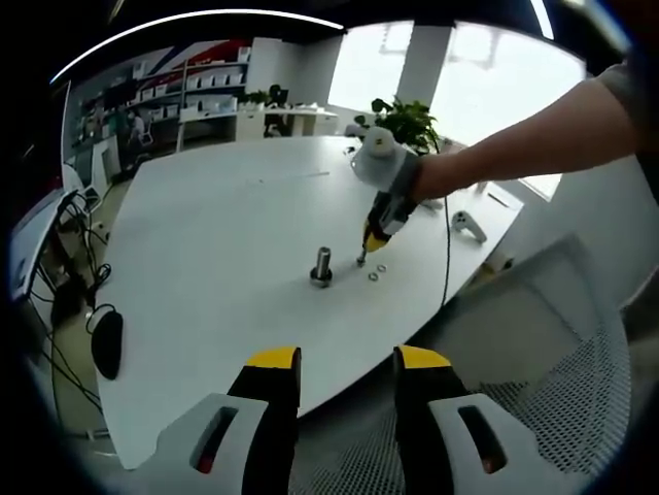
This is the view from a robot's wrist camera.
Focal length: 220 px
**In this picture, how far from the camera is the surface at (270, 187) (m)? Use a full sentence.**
From where the picture was taken, the surface at (270, 187) is about 0.599 metres away.

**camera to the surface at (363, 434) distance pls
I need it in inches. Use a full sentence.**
Relative to the camera, the surface at (363, 434) sits at a depth of 7.5 inches.

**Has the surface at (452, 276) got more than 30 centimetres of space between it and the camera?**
yes

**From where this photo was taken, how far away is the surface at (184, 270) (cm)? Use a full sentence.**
The camera is separated from the surface at (184, 270) by 31.4 centimetres.

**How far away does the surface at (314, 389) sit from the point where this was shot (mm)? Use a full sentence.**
The estimated depth of the surface at (314, 389) from the camera is 227 millimetres.

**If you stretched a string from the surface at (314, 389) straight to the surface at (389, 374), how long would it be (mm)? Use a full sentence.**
The estimated distance from the surface at (389, 374) to the surface at (314, 389) is 105 millimetres.

